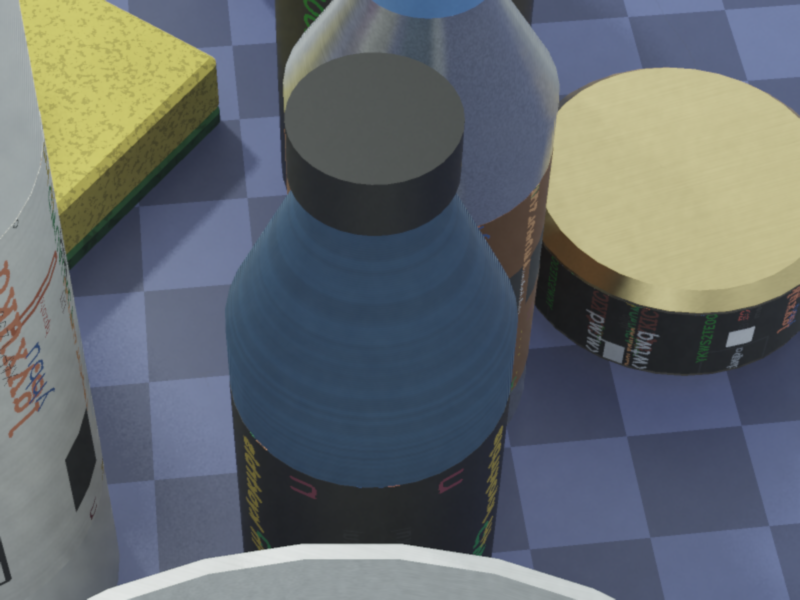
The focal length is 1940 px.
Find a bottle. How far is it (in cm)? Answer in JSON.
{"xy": [371, 326], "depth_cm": 33.7}
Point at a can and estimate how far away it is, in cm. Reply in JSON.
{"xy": [673, 222], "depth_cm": 49.6}
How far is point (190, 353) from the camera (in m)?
0.511
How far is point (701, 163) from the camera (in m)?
0.509
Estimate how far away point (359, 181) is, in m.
0.314
